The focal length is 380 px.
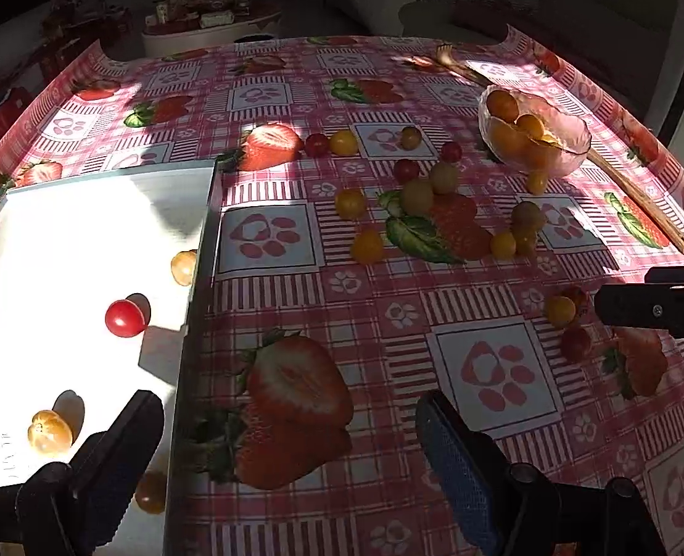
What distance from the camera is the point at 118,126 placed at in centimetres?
36.9

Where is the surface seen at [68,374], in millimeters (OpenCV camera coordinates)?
(-158, 56, 175)

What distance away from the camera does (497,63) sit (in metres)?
0.56

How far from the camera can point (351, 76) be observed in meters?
0.46

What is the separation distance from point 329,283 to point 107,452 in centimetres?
17.7

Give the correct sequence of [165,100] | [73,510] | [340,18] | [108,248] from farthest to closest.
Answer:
1. [340,18]
2. [165,100]
3. [108,248]
4. [73,510]

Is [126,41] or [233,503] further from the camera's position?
[126,41]

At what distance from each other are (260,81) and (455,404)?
431 millimetres

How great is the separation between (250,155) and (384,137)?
0.426 ft

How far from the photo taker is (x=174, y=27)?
1.39m

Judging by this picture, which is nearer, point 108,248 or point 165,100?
point 108,248

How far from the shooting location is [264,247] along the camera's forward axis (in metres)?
0.25

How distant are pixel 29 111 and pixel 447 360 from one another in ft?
1.63

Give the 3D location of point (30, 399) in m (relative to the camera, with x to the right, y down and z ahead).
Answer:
(-0.181, 0.072, 0.160)

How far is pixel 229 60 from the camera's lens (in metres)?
0.50

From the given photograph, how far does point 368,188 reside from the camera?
299 millimetres

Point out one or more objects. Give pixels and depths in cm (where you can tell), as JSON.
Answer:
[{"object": "strawberry-print tablecloth", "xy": [495, 365], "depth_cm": 20.6}, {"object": "white tray", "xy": [196, 266]}, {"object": "red cherry tomato", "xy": [125, 318], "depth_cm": 18.6}]

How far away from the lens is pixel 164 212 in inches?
10.47
